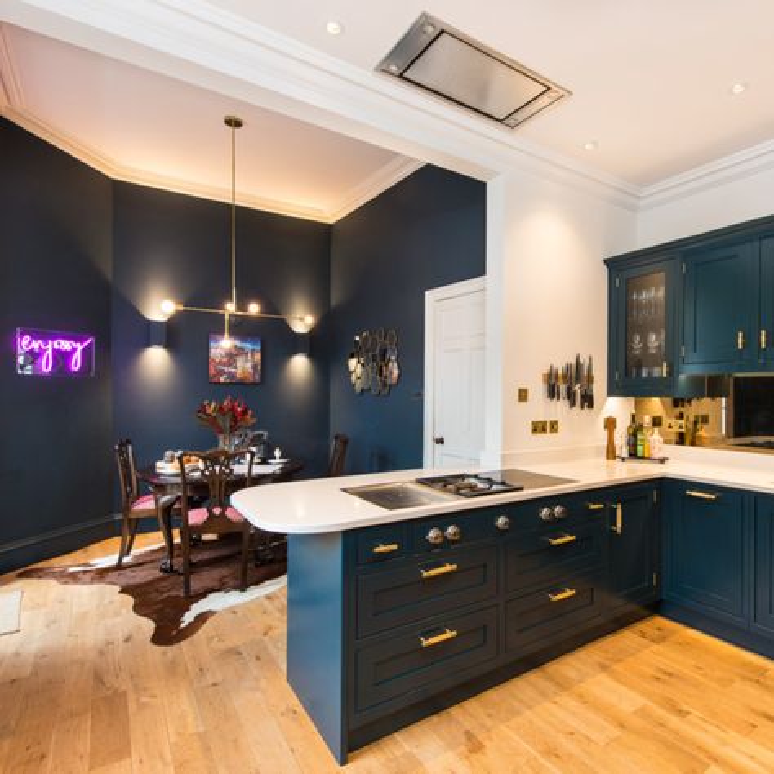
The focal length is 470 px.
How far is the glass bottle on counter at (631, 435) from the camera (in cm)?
353.7
